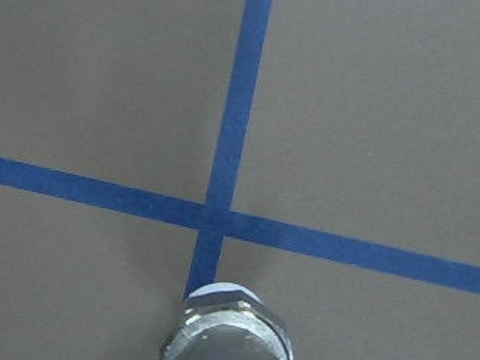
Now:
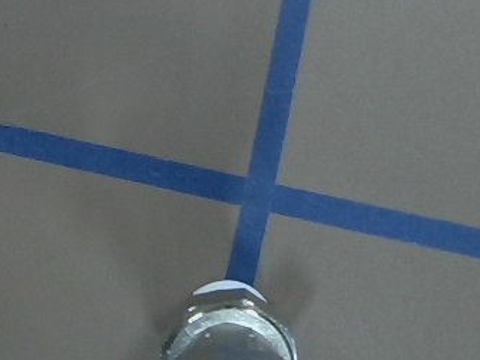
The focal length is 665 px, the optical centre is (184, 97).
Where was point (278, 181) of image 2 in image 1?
[233, 208]
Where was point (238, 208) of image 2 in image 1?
[196, 233]
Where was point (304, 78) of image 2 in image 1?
[257, 115]
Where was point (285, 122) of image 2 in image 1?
[240, 155]
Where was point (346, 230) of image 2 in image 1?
[293, 252]
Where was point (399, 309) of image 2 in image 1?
[339, 324]
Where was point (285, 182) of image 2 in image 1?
[239, 209]
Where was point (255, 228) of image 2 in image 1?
[212, 251]
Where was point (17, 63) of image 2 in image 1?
out of view
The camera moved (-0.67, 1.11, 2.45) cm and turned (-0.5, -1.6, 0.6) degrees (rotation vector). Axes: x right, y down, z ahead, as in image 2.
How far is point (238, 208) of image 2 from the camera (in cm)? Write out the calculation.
In image 1: (196, 233)
Lens distortion: small
Without the rotation = (196, 233) rotated by (0.5, 1.6, -0.6) degrees = (216, 227)
Shift in x = 216 − 238 = -22 px
Pixels from centre = 216 − 184 = 32 px
Depth = (focal length × move right − pixels from centre × move ahead) ÷ shift = (665 × (-0.67) − 32 × 2.45) ÷ (-22) = (-445.55 − 78.4) ÷ (-22) = -523.95 ÷ (-22) = 23.8 cm
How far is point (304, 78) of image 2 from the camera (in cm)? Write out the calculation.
In image 1: (257, 115)
Lens distortion: small
Without the rotation = (257, 115) rotated by (0.5, 1.6, -0.6) degrees = (276, 108)
Shift in y = 108 − 78 = 30 px
Pixels from centre = 108 − 97 = 11 px
Depth = (focal length × move down − pixels from centre × move ahead) ÷ shift = (665 × 1.11 − 11 × 2.45) ÷ 30 = (738.15 − 26.95) ÷ 30 = 711.2 ÷ 30 = 23.7 cm
